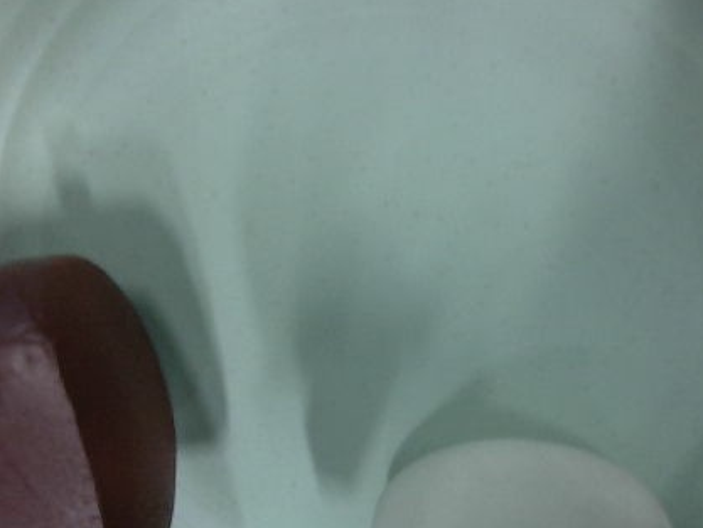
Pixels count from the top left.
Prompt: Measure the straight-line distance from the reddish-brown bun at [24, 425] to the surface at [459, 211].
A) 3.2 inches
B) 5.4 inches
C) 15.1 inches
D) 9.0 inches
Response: A) 3.2 inches

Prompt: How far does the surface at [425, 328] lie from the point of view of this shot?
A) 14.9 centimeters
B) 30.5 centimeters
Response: A) 14.9 centimeters

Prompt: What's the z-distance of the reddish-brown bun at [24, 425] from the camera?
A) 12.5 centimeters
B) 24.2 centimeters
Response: A) 12.5 centimeters

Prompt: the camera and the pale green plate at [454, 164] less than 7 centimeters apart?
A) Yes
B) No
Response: B) No

